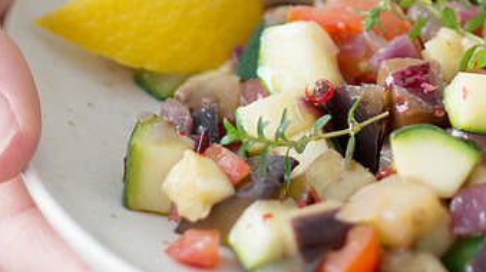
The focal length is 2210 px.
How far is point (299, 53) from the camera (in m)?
0.556
